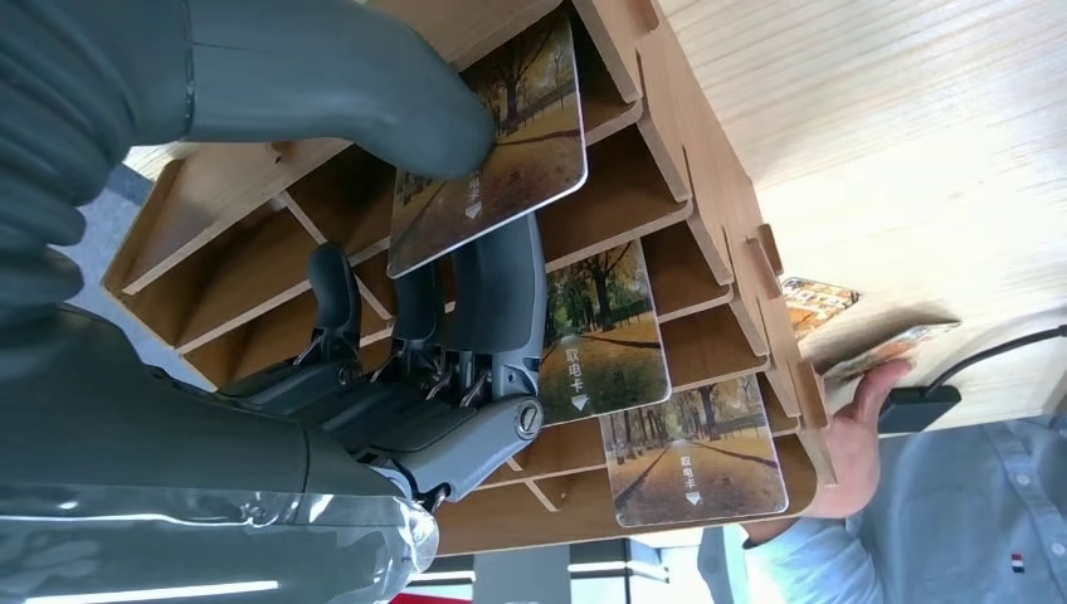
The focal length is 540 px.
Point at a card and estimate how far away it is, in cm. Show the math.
Position in the image: (695, 471)
Edges: (610, 481), (773, 441)
Apparent size = sqrt((773 - 610)^2 + (481 - 441)^2) = 168 px
Physical size: about 5.1 cm
Depth = focal length * physical size / apparent size = 540 * 5.1 / 168 = 16.4 cm
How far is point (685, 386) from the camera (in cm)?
16.9
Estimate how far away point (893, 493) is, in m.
0.584
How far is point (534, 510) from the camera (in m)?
0.209
